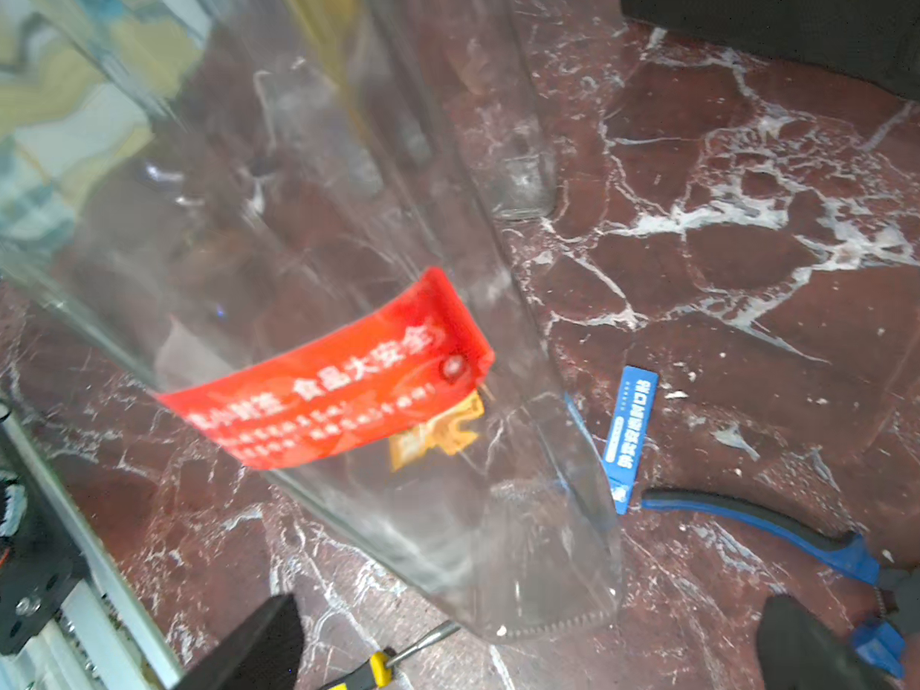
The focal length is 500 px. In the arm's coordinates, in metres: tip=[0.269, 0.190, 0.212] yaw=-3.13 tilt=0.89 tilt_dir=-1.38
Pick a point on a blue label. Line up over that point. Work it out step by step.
Blue label: pixel (639, 383)
Spot straight below the gripper: (606, 588)
Offset right in the picture: about 0.026 m
Offset up in the picture: about 0.106 m
Picture right, in the arm's axes = (cos(yaw), sin(yaw)) = (cos(-3.13), sin(-3.13)) = (-1.000, -0.012)
Picture up, in the arm's axes = (-sin(yaw), cos(yaw)) = (0.012, -1.000)
Move = offset right * picture right + offset up * picture up = 0.026 * (-1.000, -0.012) + 0.106 * (0.012, -1.000) = (-0.025, -0.106) m
Target = tip + move = (0.269, 0.190) + (-0.025, -0.106) = (0.244, 0.084) m
Distance to move = sqrt((-0.025)^2 + (-0.106)^2) = 0.109 m
Lined up before the move (within 0.02 m)? 0.109 >= 0.02, so no
